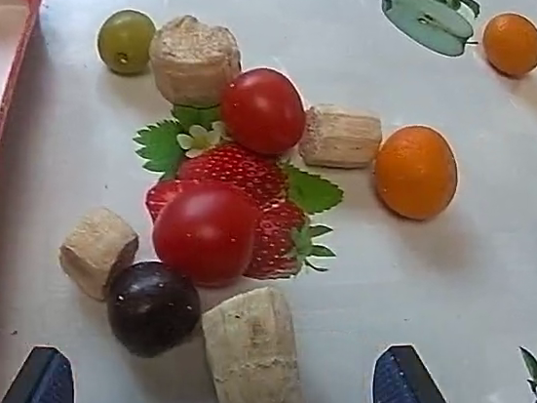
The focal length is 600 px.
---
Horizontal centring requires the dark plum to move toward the right.
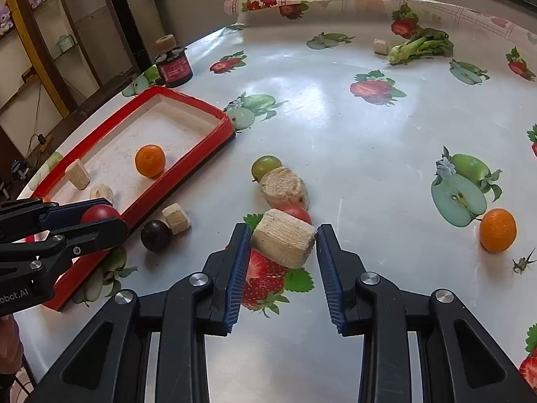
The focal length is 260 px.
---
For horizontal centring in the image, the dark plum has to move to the right.
